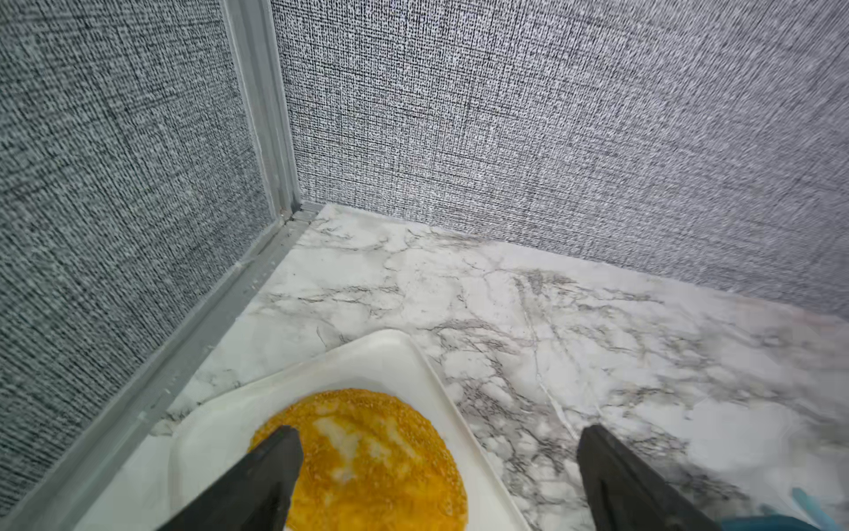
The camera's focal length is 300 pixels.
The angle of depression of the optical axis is 41 degrees.
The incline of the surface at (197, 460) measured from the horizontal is 1 degree.
